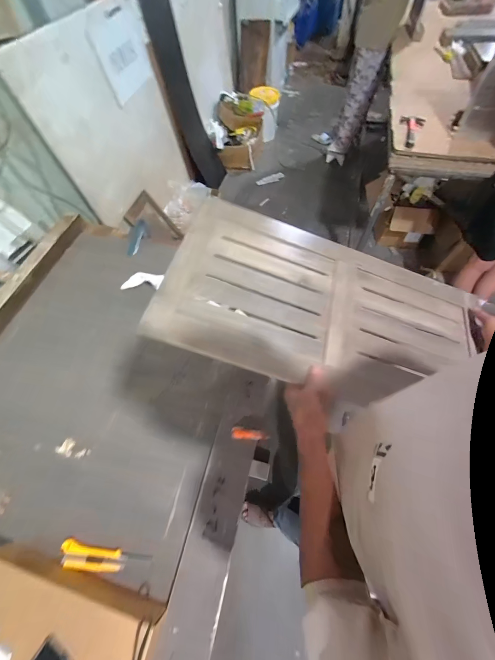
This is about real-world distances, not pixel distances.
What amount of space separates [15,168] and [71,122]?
35.9cm

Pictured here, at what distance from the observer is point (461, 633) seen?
0.458 feet

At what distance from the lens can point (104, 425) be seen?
639mm

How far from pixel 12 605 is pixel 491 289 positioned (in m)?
1.989

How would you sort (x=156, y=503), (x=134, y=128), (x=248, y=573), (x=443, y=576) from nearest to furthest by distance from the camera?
(x=443, y=576) → (x=156, y=503) → (x=248, y=573) → (x=134, y=128)

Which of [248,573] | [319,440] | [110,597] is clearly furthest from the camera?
[248,573]

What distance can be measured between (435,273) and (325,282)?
1705mm

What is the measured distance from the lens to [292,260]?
0.615 meters

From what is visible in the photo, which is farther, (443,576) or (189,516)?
(189,516)

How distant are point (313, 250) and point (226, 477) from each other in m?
0.565

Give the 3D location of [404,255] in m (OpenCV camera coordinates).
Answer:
(1.148, -0.543, 1.895)

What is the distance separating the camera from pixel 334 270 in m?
0.624

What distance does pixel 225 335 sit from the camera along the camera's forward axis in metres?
0.492

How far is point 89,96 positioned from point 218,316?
5.087 ft

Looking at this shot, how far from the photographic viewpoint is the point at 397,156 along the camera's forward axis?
1.115 m

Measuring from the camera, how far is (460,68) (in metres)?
1.443

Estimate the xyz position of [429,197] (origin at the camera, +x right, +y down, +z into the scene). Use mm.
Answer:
(1171, -857, 1673)

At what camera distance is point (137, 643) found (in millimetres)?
428

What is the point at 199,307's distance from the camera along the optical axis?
50.8 centimetres

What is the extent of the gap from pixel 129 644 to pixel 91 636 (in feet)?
0.210

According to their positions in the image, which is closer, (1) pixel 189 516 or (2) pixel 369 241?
(1) pixel 189 516

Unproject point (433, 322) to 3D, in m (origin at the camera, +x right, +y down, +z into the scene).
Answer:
(0.443, -0.017, 0.621)

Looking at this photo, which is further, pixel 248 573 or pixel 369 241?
pixel 369 241
